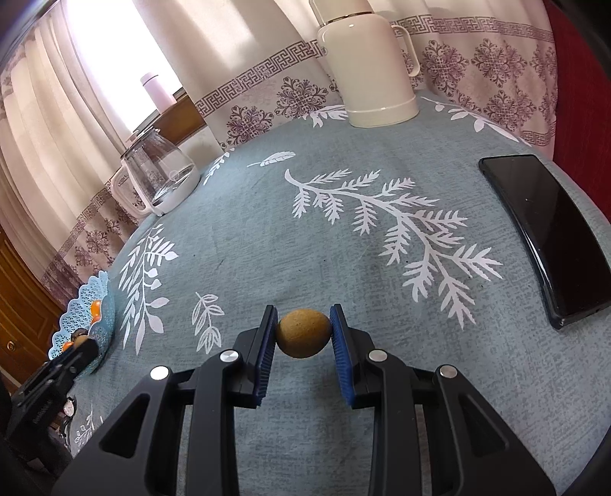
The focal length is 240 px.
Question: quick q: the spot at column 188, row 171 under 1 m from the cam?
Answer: Yes.

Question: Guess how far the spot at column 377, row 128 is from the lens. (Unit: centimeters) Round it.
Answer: 30 cm.

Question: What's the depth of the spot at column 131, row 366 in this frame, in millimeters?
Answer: 184 mm.

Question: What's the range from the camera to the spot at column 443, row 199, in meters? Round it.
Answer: 0.16 m.

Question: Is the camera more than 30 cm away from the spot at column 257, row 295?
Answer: No.

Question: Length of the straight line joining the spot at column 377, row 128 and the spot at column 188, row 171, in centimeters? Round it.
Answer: 43 cm.

